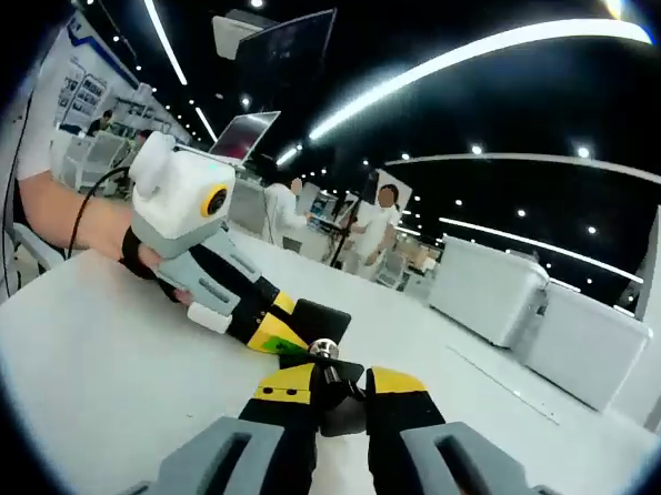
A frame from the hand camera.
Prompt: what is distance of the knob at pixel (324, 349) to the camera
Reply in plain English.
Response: Looks like 16 centimeters.

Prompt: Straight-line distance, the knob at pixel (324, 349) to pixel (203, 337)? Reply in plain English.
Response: Estimated: 9 centimeters.

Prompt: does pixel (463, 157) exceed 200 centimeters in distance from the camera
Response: Yes

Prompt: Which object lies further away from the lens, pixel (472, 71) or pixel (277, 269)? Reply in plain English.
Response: I think pixel (472, 71).

